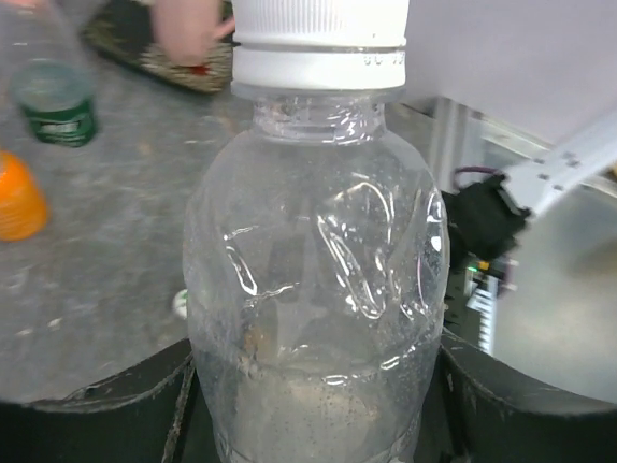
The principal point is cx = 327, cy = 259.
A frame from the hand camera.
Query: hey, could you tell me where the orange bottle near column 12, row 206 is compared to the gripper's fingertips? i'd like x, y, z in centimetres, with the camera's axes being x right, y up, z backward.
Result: (-28.9, 6.7, -23.4)
